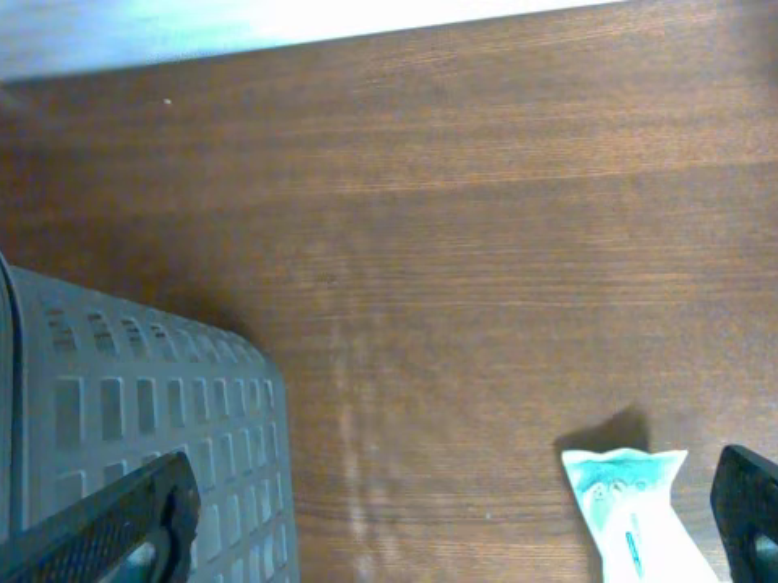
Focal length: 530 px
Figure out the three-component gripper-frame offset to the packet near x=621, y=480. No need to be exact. Right 11 centimeters, down 21 centimeters and forward 20 centimeters.
